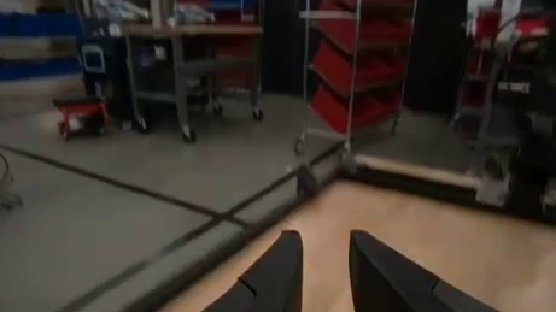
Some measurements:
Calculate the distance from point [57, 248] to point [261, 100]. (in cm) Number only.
370
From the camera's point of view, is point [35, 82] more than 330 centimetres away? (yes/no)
Yes.
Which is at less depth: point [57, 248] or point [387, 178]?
point [387, 178]
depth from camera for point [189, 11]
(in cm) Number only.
490
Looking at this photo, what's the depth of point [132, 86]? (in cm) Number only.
392
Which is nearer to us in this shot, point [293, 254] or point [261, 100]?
point [293, 254]
